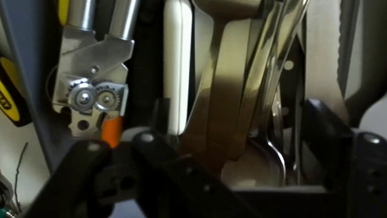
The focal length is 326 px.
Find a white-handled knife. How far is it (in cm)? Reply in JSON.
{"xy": [178, 57], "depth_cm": 23.2}
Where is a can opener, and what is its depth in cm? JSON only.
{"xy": [93, 57], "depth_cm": 22.8}
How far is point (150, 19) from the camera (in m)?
0.238
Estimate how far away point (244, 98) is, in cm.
23.8
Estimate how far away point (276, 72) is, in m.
0.228
